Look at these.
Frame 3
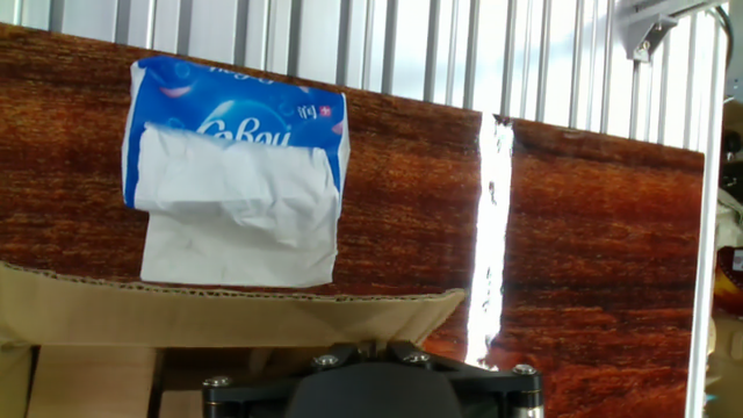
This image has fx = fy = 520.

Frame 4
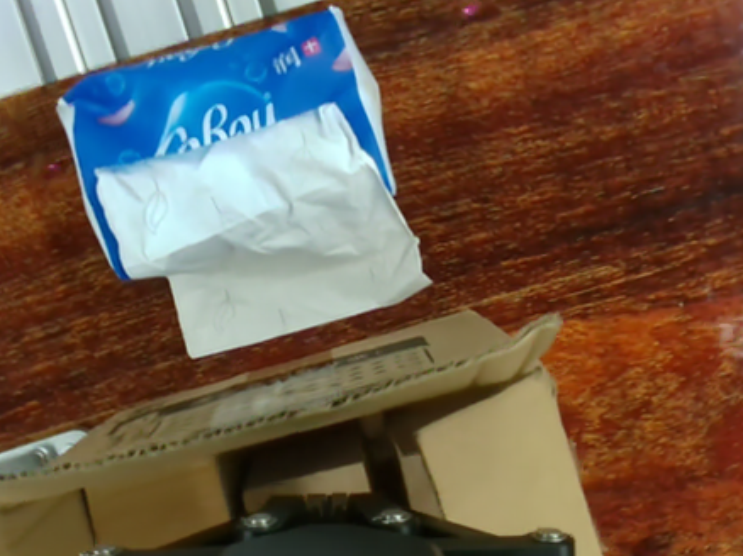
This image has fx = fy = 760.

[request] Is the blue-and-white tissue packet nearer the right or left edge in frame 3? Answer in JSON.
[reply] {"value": "left"}
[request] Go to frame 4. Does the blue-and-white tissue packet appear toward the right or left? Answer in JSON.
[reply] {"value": "left"}
